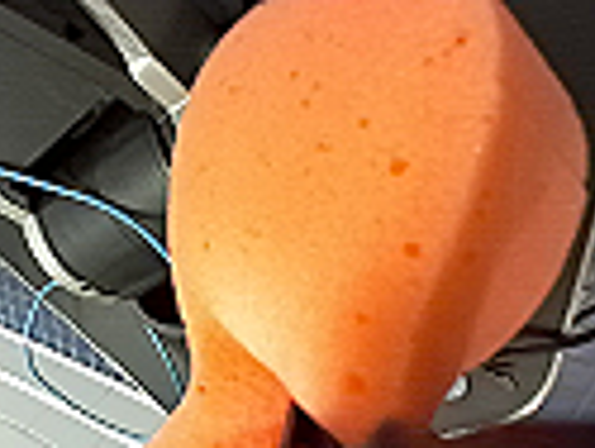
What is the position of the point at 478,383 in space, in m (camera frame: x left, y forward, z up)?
(-0.116, 0.277, -0.103)

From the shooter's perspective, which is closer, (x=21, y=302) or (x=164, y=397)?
(x=164, y=397)

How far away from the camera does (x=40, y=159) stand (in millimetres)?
232

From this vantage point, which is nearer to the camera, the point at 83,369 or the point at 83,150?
the point at 83,150

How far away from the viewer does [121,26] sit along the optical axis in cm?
17.5

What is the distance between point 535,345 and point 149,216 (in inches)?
9.16

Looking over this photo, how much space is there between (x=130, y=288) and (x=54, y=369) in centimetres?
94.3

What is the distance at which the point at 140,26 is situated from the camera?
0.181 metres

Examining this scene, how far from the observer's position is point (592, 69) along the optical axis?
0.696 feet

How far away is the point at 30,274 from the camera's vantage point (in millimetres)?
423

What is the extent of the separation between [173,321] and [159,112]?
0.663ft

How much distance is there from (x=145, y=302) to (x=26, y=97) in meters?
0.194

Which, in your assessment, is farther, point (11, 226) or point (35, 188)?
point (11, 226)

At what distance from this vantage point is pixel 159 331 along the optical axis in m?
0.359

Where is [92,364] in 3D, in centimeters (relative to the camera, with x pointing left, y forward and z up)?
(51.9, 100.6, -35.7)

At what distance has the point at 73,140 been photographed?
0.240 metres

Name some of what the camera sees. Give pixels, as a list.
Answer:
- sponge (373, 202)
- blue cable (40, 183)

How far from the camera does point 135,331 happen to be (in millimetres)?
384
